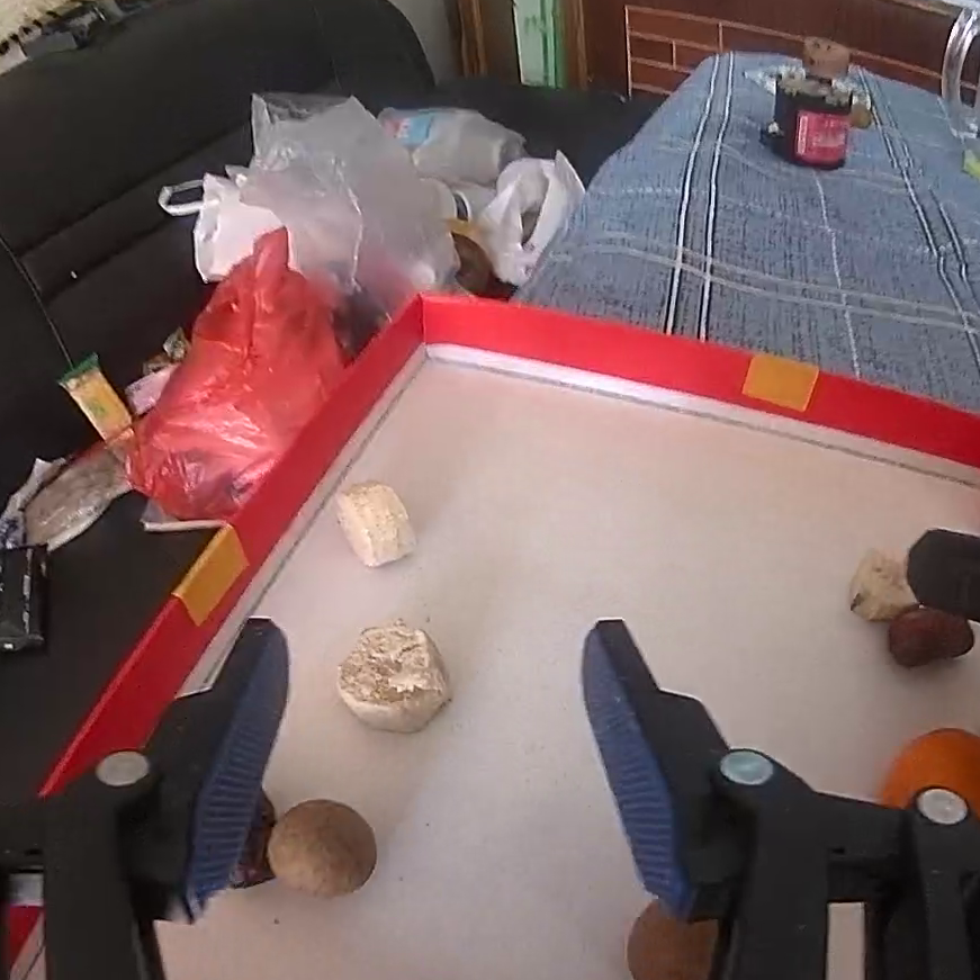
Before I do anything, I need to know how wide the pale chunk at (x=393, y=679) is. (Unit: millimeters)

26 mm.

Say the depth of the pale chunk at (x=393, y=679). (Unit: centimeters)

15.3 cm.

